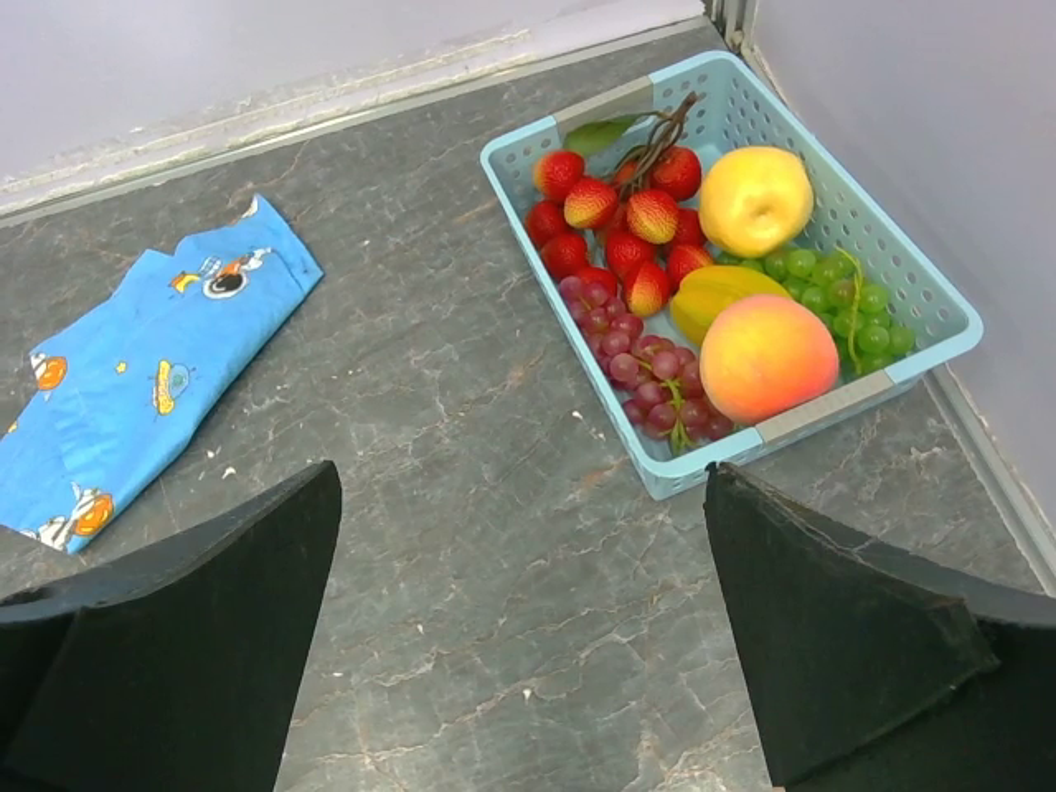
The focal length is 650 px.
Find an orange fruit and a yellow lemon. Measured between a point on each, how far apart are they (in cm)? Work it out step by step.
Orange fruit: at (768, 357), depth ≈ 34.6 cm
Yellow lemon: at (754, 198), depth ≈ 41.4 cm
Difference in the image plane ≈ 10.8 cm
Depth difference = 41.4 − 34.6 = 6.8 cm
Straight-line distance = √(difference in the image plane² + depth difference²) = √(10.8² + 6.8²) = 12.8 cm
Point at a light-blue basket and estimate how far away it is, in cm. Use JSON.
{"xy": [865, 383], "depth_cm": 34.9}
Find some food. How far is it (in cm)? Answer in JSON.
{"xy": [695, 279], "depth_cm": 44.0}
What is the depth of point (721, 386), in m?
0.364
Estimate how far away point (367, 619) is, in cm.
42.1
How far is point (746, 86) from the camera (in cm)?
47.6
